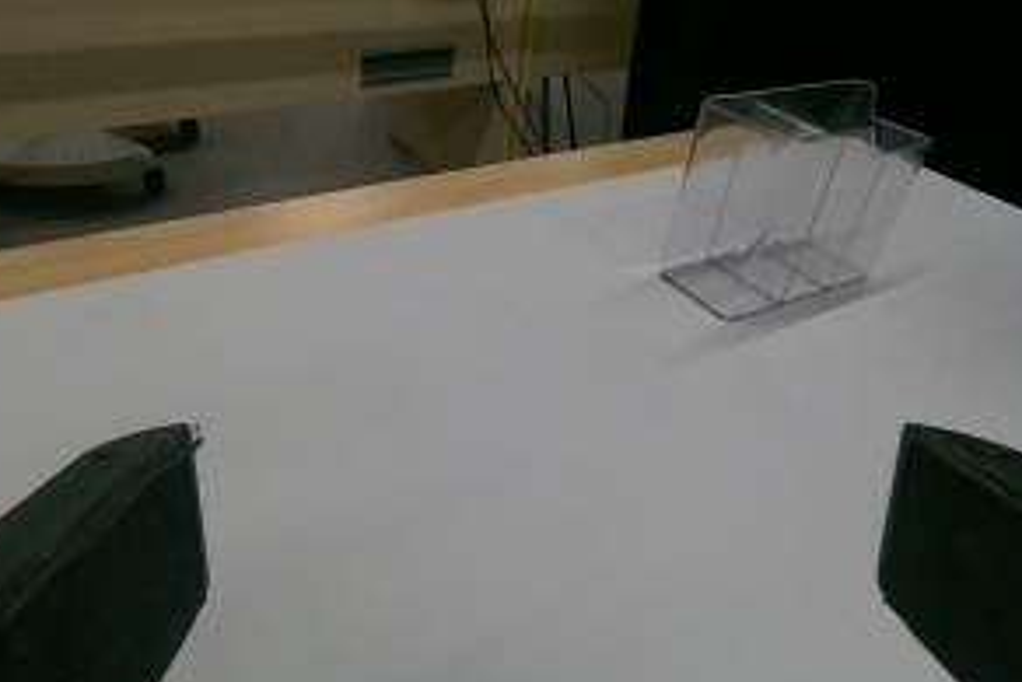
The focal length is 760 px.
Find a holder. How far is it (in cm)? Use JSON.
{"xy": [799, 176], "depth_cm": 36.3}
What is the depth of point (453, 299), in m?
0.41
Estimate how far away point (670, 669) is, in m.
0.24
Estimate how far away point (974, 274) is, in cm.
47.6
